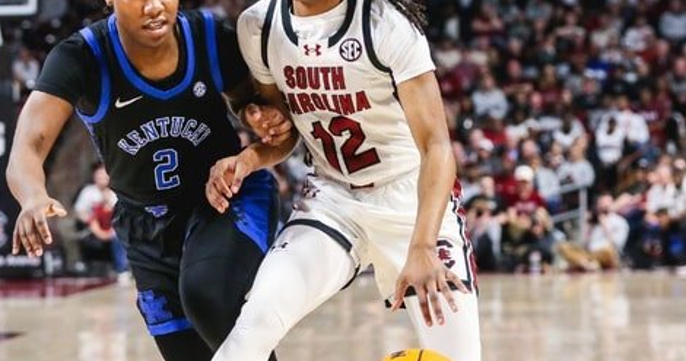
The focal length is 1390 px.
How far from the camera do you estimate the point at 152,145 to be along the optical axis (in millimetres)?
4342

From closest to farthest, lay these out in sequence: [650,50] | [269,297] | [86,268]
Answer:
1. [269,297]
2. [86,268]
3. [650,50]

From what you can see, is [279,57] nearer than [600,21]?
Yes

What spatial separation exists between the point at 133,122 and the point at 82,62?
25cm

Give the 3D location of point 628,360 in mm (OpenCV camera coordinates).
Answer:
(1590, 1001, 7840)

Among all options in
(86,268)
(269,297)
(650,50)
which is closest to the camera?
(269,297)

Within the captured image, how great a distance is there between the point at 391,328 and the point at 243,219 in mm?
5517

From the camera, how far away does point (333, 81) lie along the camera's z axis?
14.1ft

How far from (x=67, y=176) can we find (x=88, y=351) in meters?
11.8

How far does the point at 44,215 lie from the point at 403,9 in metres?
1.32

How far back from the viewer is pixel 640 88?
19365 millimetres

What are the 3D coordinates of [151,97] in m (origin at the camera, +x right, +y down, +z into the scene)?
(-0.60, -0.26, 4.30)

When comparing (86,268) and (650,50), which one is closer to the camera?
(86,268)

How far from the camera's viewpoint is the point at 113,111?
14.1 ft

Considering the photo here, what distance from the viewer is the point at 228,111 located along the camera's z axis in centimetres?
460

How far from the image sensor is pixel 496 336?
360 inches

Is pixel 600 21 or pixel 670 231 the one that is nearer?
pixel 670 231

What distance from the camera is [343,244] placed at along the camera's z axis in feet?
14.1

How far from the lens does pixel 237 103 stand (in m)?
4.50

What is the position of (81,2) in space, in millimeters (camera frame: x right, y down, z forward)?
(-4194, -2852, 22099)

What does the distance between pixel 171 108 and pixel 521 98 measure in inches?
605

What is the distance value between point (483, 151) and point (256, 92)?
13.5 metres

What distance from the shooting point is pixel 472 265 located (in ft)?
14.4
